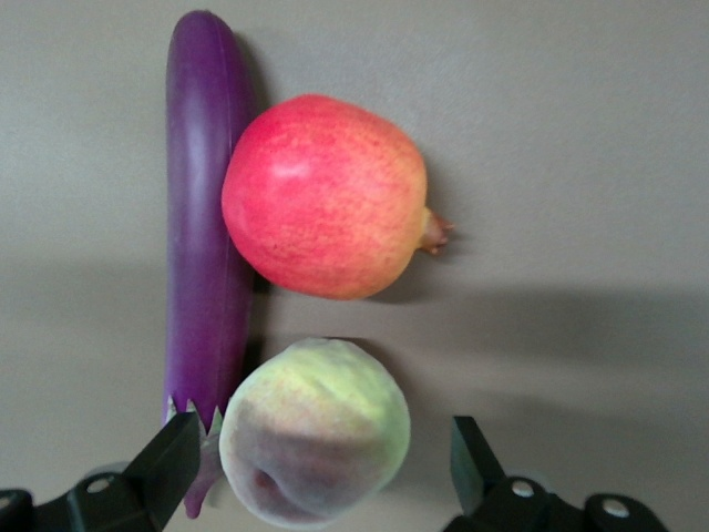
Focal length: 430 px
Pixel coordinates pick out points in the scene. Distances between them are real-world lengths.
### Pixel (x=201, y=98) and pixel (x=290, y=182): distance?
7.5 centimeters

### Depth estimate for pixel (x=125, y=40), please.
22.2 centimeters

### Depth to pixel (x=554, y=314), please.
18.6 centimeters

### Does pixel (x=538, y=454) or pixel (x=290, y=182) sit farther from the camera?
pixel (x=538, y=454)

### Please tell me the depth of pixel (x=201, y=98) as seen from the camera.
17.6 centimeters

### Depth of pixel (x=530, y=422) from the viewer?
19.2 centimeters

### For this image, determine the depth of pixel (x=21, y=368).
26.1 centimeters

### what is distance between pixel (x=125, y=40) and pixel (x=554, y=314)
25.2 centimeters

